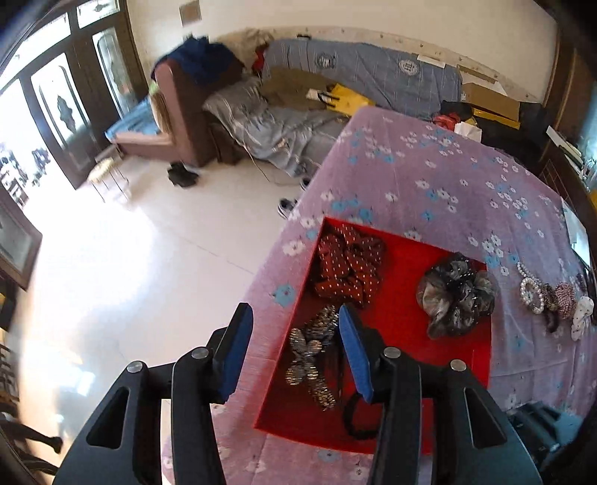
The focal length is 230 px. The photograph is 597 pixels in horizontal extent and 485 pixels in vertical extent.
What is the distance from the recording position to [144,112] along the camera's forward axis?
167.9 cm

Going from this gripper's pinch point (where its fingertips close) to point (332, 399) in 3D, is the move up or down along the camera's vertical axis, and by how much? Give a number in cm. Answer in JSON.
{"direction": "down", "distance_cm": 10.2}

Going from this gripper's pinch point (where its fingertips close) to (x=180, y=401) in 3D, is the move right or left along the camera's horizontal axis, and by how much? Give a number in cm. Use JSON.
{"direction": "left", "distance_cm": 3.4}

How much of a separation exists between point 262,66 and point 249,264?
5.019ft

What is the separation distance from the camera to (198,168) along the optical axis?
64.80 inches

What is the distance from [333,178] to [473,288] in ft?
0.87

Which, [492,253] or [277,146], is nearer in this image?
[492,253]

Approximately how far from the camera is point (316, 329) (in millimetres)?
194

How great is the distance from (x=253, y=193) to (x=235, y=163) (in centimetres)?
38.8

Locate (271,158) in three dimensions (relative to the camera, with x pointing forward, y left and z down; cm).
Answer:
(132.4, 15.5, -55.6)

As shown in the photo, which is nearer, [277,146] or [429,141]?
[429,141]

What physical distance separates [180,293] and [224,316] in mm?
293

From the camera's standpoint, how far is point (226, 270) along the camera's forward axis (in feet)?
3.79

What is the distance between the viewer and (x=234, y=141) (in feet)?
4.71

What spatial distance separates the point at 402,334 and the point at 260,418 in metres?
0.17

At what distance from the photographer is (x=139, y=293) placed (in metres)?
1.09

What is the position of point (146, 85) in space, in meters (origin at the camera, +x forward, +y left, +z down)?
(2.061, 2.116, -2.294)

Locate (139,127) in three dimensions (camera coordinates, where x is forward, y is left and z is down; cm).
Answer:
(151.4, 144.7, -111.8)

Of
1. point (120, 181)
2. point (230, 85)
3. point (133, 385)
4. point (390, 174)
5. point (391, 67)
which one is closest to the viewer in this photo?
point (133, 385)

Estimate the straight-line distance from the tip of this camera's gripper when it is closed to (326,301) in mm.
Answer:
116

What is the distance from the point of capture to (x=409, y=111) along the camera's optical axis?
3.806ft

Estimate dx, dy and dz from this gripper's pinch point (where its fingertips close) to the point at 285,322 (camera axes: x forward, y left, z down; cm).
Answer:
(10.3, 1.2, 4.3)

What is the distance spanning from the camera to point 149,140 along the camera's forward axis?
1494 millimetres

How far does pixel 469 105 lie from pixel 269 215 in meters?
1.39

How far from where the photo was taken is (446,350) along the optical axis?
0.20 meters

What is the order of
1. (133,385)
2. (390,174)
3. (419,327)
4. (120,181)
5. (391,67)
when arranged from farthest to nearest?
(120,181) > (391,67) > (390,174) > (419,327) > (133,385)

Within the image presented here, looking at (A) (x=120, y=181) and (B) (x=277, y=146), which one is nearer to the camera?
(B) (x=277, y=146)
